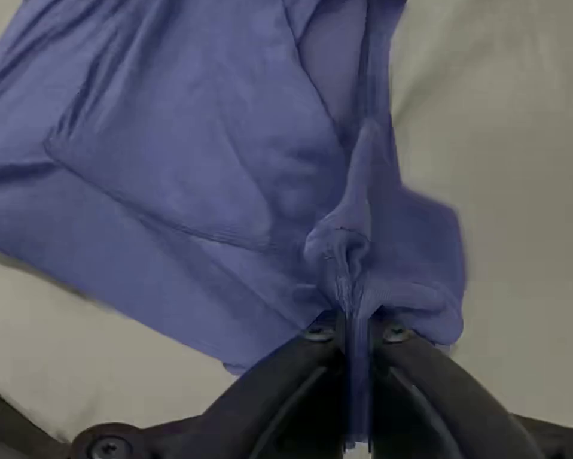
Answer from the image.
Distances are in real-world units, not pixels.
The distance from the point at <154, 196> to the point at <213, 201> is 47 millimeters.
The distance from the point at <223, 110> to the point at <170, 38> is 98 millimeters.
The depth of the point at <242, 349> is 203 millimeters.
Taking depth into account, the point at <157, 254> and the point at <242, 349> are 83 millimeters apart.
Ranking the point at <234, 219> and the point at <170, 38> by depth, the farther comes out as the point at <170, 38>.
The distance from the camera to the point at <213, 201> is 214 millimeters.
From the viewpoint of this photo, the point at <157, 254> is 222 millimeters away.
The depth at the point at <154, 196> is 226 millimeters.
